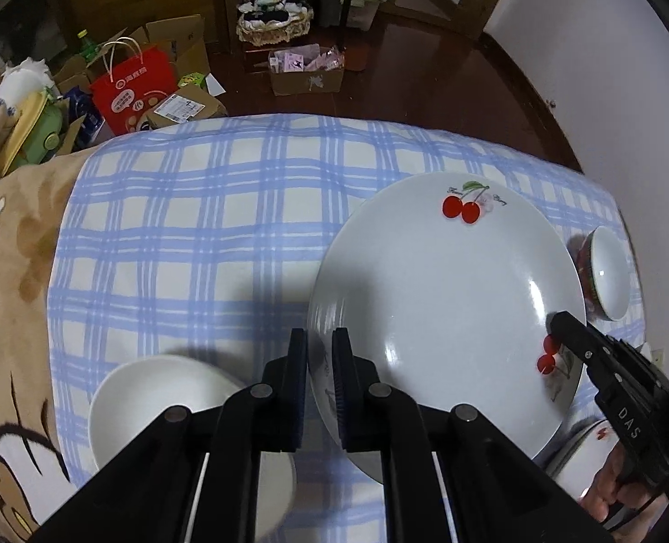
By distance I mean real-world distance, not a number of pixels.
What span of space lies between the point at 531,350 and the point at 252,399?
17.9 centimetres

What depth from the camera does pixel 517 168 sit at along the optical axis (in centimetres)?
26.3

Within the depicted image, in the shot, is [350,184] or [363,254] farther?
[350,184]

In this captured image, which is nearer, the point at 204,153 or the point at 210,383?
the point at 210,383

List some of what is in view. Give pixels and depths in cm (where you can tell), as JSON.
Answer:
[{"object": "cherry-printed dish", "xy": [591, 441]}, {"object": "blue-checked tablecloth", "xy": [197, 224], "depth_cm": 20.1}, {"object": "tan bear-print cloth", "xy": [2, 287]}, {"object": "red bag", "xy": [132, 92], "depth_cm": 47.8}, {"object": "white bowl", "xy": [166, 400]}, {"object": "red-patterned bowl", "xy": [605, 278]}]

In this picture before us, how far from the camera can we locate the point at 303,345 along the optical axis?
110mm

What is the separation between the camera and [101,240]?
0.595ft

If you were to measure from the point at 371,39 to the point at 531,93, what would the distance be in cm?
94.6

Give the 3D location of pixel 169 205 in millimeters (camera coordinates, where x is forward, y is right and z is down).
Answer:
(200, -138, -55)

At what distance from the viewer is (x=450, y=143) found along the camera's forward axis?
262 millimetres

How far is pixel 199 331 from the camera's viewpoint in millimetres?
185

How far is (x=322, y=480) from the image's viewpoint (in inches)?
6.47

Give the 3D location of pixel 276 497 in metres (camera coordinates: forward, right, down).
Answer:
(0.121, -0.032, 0.132)

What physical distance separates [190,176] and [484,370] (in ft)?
0.887

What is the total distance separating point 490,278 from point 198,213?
8.73 inches

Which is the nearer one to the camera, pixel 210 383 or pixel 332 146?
pixel 210 383

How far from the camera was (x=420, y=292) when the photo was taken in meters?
0.159

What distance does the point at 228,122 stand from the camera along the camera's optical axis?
0.788ft
